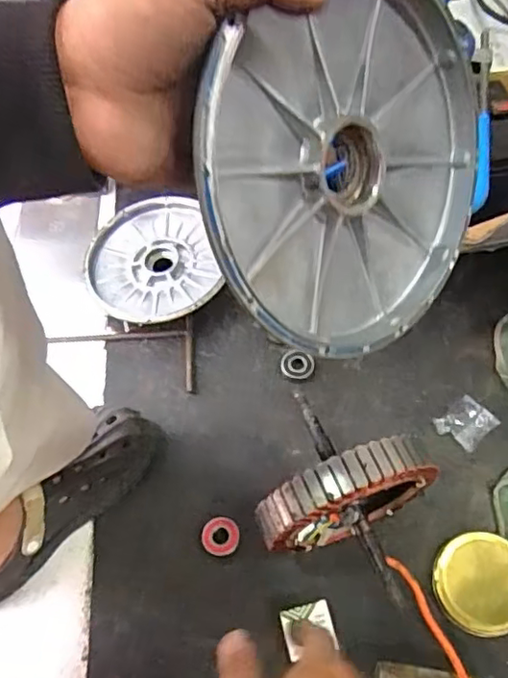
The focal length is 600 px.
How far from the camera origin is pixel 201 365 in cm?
87.1

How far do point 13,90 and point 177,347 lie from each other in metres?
0.611

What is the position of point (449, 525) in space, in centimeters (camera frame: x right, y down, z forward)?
(24.8, 23.7, 73.2)

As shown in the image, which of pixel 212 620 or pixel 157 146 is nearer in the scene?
pixel 157 146

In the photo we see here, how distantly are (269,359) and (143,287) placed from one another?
21.4cm

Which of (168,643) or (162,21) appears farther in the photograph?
(168,643)

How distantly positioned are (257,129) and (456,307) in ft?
2.207

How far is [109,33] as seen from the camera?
27.3cm

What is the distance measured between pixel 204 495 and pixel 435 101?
1.755ft

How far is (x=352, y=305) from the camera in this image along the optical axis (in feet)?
1.333

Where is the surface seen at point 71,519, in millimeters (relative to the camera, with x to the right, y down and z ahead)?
(-224, 226, 741)

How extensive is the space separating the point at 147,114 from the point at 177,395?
1.906 ft

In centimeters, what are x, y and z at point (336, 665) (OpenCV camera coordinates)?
(4.3, 17.1, 30.0)

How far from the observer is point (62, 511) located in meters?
0.717

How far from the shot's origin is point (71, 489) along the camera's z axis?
2.346 ft

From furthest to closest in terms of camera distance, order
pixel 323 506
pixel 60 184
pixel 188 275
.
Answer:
pixel 188 275
pixel 323 506
pixel 60 184

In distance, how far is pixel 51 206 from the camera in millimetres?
1039

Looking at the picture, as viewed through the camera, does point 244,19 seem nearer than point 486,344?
Yes

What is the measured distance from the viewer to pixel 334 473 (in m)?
0.580

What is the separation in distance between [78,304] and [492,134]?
25.87 inches

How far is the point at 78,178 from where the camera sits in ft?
0.991

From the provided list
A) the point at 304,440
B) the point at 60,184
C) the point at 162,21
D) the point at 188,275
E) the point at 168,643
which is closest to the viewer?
the point at 162,21

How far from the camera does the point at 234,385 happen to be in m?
0.851
